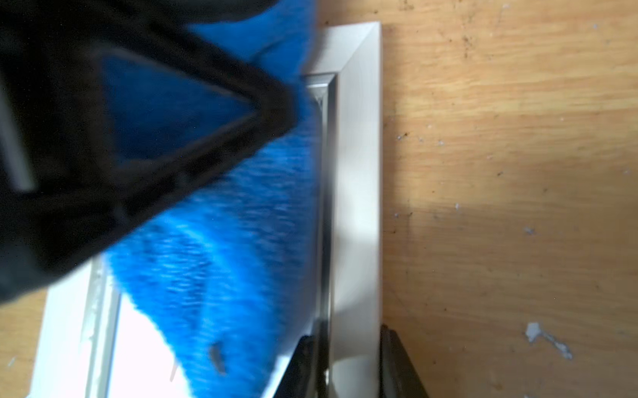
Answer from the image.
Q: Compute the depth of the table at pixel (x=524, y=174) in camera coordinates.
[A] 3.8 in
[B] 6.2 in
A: [A] 3.8 in
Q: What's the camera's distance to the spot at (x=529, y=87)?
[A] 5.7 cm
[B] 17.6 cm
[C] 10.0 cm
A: [C] 10.0 cm
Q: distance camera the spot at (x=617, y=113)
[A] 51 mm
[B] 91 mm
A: [B] 91 mm
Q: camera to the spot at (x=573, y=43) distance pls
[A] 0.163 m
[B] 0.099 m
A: [B] 0.099 m
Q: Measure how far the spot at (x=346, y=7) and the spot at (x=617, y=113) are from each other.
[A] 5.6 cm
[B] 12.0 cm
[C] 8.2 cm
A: [B] 12.0 cm
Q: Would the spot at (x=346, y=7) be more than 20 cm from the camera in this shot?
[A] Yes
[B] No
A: [B] No
